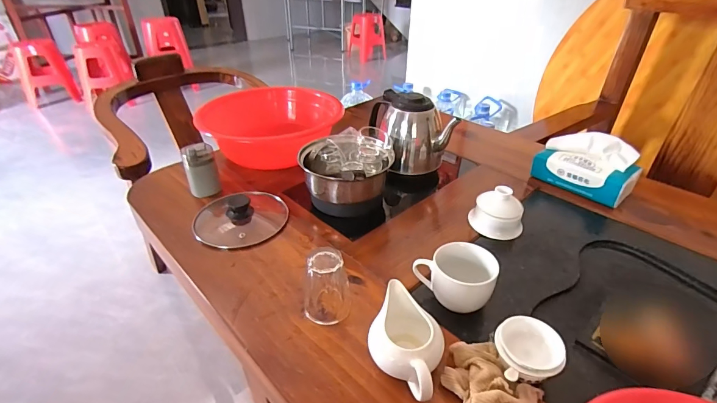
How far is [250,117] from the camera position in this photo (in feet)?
2.824

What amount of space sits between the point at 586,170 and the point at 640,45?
859 millimetres

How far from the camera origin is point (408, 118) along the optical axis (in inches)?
27.97

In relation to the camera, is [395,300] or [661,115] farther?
[661,115]

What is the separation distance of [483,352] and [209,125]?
0.692 meters

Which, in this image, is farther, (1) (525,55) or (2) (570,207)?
(1) (525,55)

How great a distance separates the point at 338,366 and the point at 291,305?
0.108 meters

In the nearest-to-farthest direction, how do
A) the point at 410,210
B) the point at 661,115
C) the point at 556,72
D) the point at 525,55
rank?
the point at 410,210 → the point at 661,115 → the point at 556,72 → the point at 525,55

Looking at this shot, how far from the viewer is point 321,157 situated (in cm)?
66.5

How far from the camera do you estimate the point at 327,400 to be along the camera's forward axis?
38.3cm

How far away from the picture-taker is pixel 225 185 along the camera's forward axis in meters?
0.736

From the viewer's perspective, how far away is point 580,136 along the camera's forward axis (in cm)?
69.9

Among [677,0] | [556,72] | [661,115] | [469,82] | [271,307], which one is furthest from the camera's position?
[469,82]

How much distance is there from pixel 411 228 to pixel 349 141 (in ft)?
0.653

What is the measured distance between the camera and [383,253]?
572 millimetres

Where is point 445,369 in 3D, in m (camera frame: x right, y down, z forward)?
(0.091, 0.176, 0.396)

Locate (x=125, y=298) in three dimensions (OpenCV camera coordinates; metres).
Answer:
(-0.877, 0.367, 1.420)

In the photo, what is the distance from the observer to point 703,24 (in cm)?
119.8

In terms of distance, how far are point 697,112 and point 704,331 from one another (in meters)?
1.013

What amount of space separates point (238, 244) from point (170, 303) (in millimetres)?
1159

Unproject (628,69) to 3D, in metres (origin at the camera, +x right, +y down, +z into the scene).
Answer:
(0.902, -0.443, 1.257)

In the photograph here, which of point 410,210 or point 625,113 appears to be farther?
point 625,113

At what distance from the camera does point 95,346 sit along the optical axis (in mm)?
1232
